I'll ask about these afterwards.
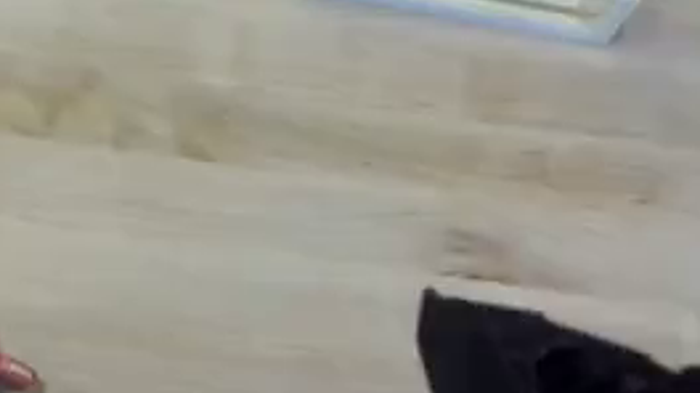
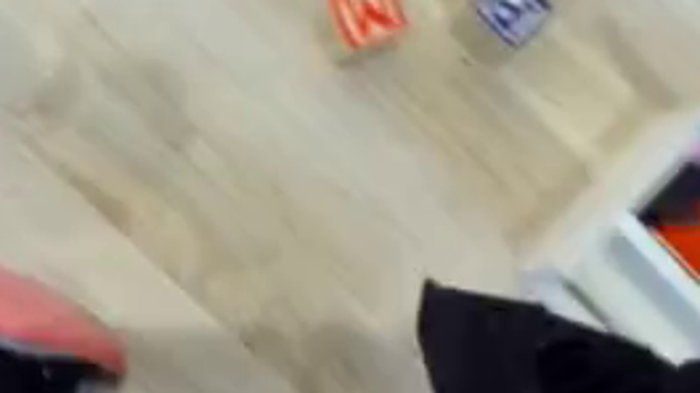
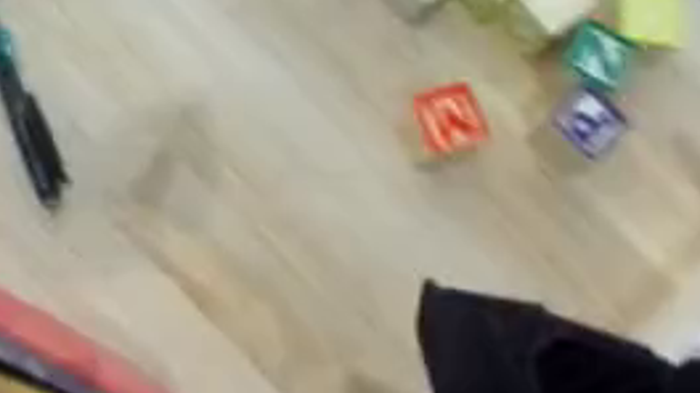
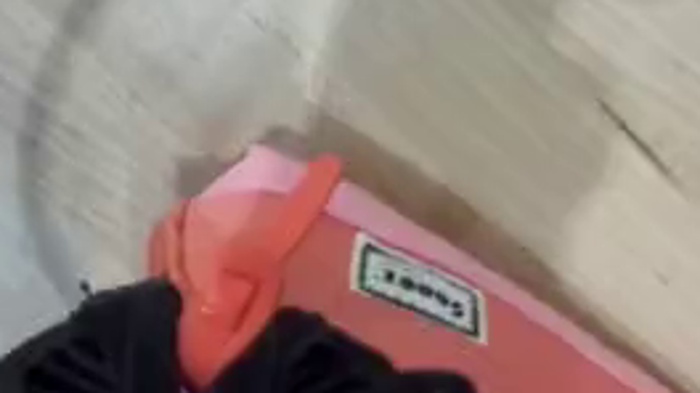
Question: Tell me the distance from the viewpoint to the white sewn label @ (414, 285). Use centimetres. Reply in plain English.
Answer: Around 24 cm.

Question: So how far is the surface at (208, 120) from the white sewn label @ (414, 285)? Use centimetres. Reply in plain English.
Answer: Estimated: 9 cm.

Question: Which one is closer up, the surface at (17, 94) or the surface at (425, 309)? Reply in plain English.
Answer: The closer one is the surface at (425, 309).

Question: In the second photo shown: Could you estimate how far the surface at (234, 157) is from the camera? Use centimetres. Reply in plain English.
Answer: The surface at (234, 157) sits about 46 cm away.

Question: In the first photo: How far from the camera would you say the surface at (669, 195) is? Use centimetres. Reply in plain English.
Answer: Roughly 53 cm.

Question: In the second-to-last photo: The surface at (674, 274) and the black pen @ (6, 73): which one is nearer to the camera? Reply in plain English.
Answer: It's the black pen @ (6, 73).

